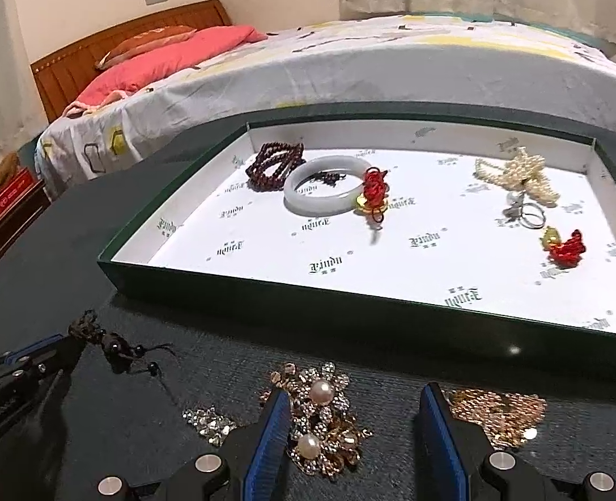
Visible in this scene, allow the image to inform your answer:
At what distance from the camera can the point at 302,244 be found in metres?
0.22

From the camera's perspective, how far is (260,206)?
26.6 centimetres

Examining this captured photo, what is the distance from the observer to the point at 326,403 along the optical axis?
115 mm

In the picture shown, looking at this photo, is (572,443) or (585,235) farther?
(585,235)

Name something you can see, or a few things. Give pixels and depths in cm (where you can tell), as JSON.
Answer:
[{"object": "pearl brooch", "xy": [323, 423], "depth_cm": 11.4}, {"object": "green tray", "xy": [408, 321], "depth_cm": 12.4}, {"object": "small crystal brooch", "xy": [208, 421], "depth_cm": 13.1}, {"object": "bed", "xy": [408, 60], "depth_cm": 44.6}, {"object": "white bangle", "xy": [328, 192]}]

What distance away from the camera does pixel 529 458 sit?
0.09 m

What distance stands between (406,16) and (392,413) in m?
1.88

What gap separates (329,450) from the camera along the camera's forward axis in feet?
0.36

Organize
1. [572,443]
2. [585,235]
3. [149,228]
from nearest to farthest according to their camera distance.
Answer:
[572,443] → [585,235] → [149,228]

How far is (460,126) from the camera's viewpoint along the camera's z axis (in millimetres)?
260

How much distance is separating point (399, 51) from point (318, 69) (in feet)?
0.45

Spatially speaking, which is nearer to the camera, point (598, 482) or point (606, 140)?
point (598, 482)

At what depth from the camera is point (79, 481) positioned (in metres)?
0.12

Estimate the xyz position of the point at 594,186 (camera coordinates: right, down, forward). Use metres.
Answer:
(0.220, -0.062, 0.203)

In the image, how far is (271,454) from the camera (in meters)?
0.08

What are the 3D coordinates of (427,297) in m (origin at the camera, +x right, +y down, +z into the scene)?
(0.058, 0.022, 0.163)

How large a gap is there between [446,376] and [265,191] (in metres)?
0.21

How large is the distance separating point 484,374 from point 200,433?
0.13 metres
